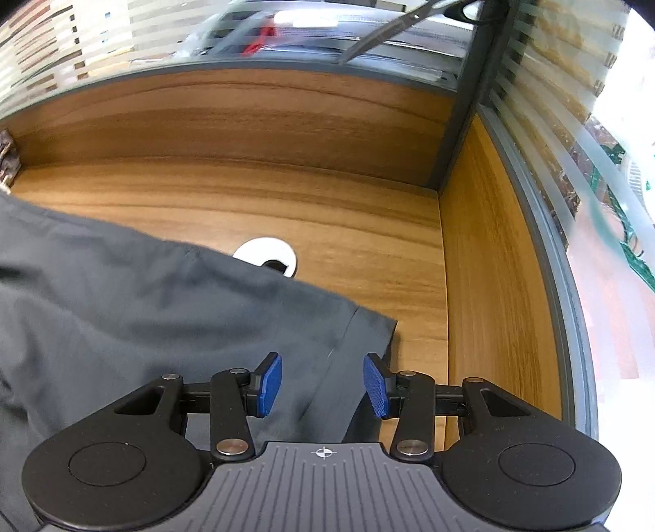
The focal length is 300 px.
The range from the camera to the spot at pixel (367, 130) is 30 centimetres.
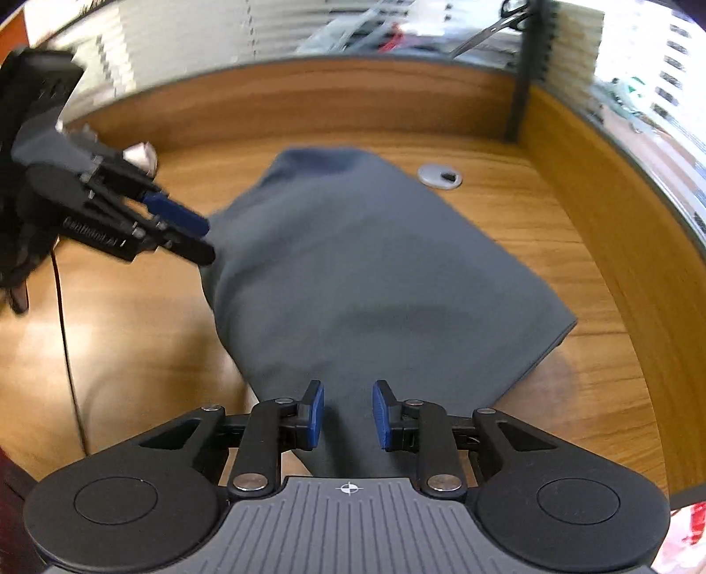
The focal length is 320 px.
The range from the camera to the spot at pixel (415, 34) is 39 centimetres.
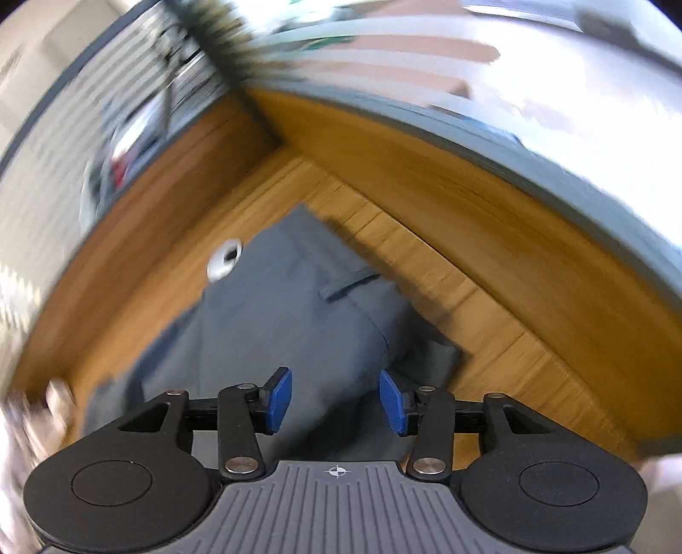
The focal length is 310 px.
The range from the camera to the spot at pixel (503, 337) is 18 centimetres.
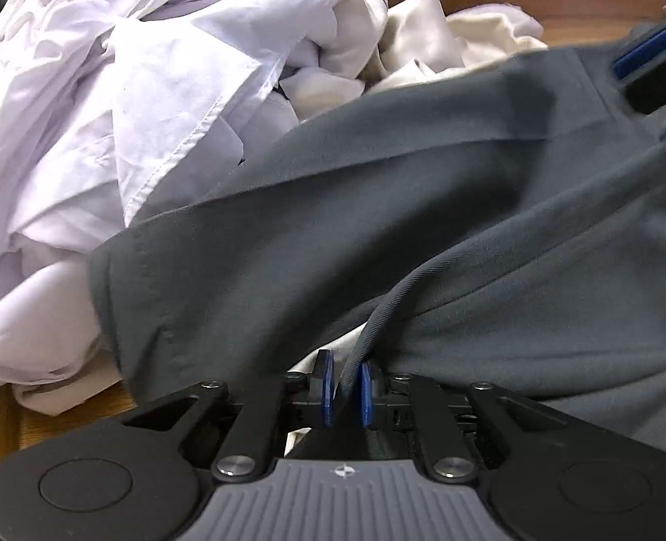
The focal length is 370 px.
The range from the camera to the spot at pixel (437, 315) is 14 centimetres.
